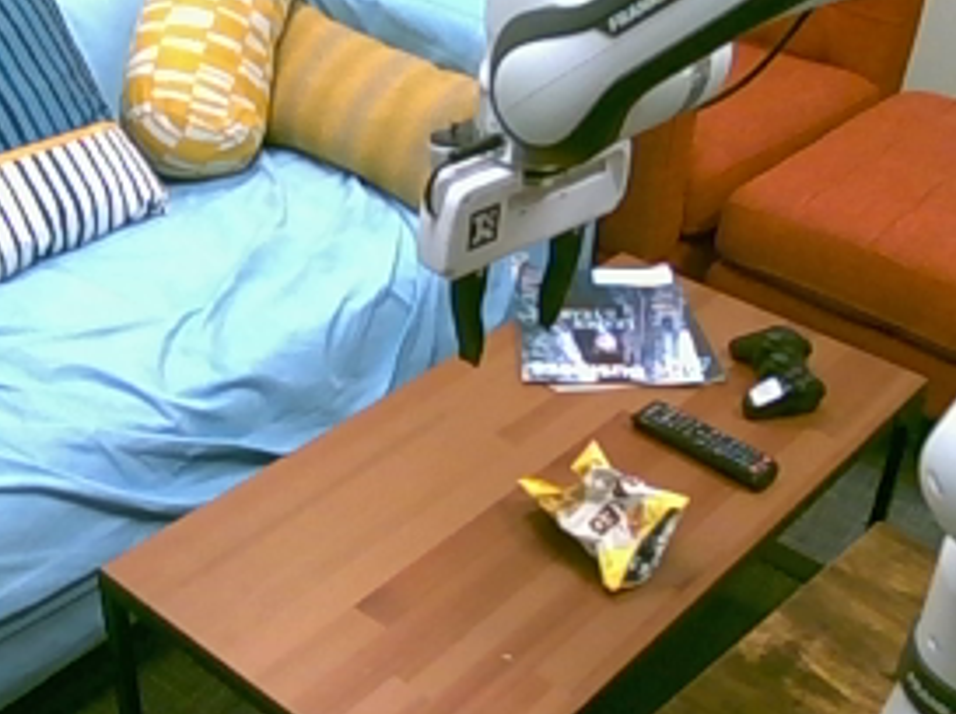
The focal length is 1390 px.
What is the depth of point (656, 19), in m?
0.782
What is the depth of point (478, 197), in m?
0.989
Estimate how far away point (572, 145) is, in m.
0.847
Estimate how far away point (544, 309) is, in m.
1.146
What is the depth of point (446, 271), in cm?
100.6
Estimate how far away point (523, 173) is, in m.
1.012
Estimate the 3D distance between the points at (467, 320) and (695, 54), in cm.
34.2
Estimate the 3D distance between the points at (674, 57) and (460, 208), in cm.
23.2
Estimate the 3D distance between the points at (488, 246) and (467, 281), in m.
0.037
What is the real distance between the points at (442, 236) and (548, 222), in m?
0.109
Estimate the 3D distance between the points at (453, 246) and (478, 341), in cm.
11.0
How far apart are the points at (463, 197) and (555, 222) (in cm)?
11.3
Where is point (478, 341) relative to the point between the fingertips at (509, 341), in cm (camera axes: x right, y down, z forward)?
-2.9, 0.2, -4.8
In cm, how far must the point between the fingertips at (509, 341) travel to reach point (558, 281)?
6.2
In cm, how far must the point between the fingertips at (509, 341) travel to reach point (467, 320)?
6.7
